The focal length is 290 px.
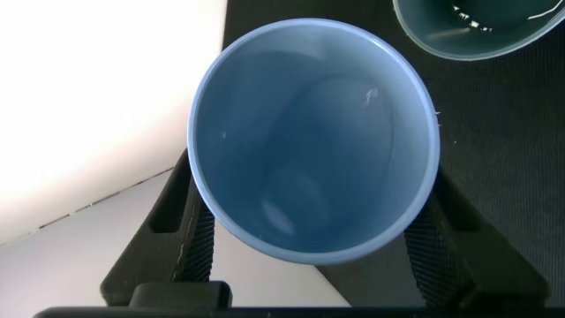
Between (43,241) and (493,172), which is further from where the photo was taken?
(43,241)

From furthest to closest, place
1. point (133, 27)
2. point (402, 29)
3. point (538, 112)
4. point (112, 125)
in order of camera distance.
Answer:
point (112, 125)
point (133, 27)
point (402, 29)
point (538, 112)

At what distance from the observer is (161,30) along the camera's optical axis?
0.358m

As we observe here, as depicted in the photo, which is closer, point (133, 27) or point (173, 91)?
point (133, 27)

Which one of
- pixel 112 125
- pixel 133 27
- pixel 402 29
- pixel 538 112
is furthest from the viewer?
pixel 112 125

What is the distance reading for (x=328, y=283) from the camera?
467 millimetres

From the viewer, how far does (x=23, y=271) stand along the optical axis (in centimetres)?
43.8

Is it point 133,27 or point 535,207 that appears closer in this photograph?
point 535,207

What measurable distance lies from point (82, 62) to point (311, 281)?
0.450m

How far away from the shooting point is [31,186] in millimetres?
414

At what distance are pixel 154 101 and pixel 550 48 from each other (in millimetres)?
437

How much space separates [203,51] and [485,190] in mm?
380

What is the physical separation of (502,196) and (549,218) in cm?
3.1

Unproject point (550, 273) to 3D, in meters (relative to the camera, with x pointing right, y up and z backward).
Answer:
(0.219, -0.092, -0.226)

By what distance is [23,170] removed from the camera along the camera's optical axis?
1.269ft

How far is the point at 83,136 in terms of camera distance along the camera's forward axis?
406 mm

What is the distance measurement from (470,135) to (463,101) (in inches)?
1.13

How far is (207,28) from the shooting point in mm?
390

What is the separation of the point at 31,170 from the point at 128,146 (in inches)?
5.03

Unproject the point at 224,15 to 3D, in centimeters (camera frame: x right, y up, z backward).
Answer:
(-7.2, 19.5, -38.9)

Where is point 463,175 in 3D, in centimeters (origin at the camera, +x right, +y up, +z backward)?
(16.1, -1.5, -24.4)

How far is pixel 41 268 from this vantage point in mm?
443

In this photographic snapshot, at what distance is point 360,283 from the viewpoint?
0.403m
